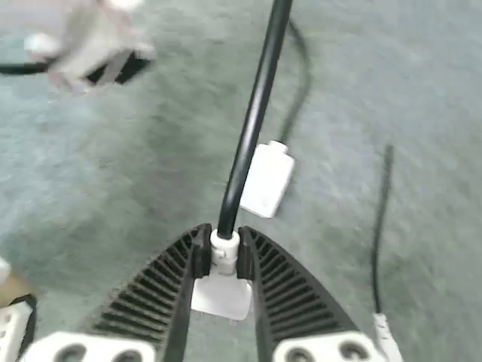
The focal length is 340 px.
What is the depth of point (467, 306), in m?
0.25
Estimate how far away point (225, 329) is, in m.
0.25
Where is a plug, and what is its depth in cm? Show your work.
Position in the image: (272, 167)
Opposite edges: (257, 214), (279, 142)
Size in pixels = √((279 − 257)² + (214 − 142)²) = 75 px
Physical size ≈ 6.0 cm
Distance from the camera = focal length × physical size / size in pixels = 340 × 6.0 / 75 = 27.2 cm
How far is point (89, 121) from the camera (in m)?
0.29
